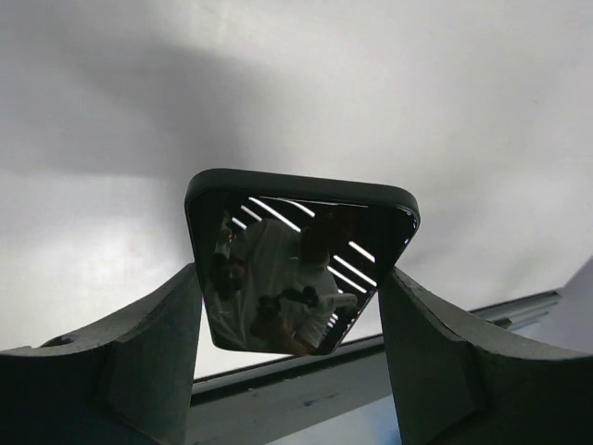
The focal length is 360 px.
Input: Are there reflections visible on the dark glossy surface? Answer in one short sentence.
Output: Yes, bright stripes and a person are reflected in it.
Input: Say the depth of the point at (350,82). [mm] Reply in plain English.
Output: It's about 189 millimeters away.
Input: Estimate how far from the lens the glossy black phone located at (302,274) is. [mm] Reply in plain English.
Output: Its depth is about 125 millimeters.
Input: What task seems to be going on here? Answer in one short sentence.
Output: A gripper is holding a shiny black phone-like object above a pale surface.
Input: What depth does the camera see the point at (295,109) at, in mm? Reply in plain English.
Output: It's roughly 183 millimeters from the lens.
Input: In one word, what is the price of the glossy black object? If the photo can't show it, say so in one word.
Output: Unknown
